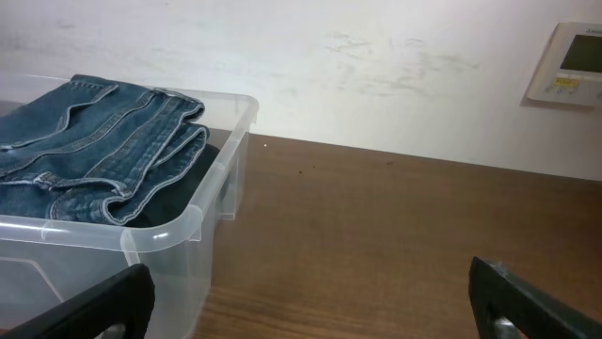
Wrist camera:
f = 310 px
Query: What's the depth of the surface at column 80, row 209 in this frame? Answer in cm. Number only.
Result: 20.3
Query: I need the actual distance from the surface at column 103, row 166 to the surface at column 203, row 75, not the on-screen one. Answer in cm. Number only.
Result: 40.1
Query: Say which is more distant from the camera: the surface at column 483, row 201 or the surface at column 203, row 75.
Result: surface at column 203, row 75
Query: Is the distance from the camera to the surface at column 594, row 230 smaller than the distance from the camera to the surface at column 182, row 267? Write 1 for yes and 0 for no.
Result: 0
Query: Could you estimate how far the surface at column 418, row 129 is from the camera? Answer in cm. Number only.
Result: 59.5
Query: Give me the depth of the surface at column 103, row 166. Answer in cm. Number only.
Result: 24.6
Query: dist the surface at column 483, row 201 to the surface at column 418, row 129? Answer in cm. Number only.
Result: 18.1
